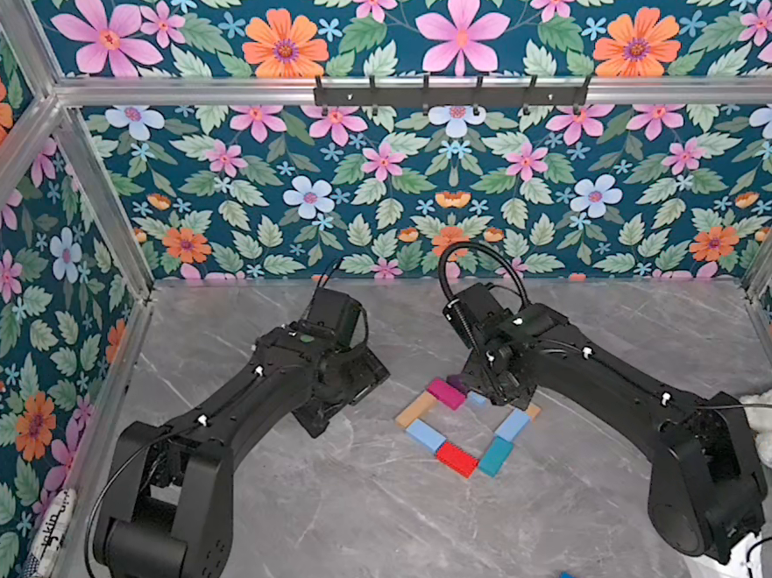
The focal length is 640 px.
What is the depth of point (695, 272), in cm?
125.5
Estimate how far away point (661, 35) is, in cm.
90.1
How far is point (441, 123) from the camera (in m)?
1.009
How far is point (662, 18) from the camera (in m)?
0.882
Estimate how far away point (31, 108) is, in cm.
91.8
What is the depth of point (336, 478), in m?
0.974
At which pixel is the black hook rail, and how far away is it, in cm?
(479, 95), 93.4 cm
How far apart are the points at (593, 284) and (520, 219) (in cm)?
20.7
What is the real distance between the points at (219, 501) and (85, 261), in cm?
74.8
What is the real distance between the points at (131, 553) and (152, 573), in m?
0.023
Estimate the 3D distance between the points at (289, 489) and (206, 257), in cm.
50.3
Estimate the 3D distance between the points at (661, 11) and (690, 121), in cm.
19.6
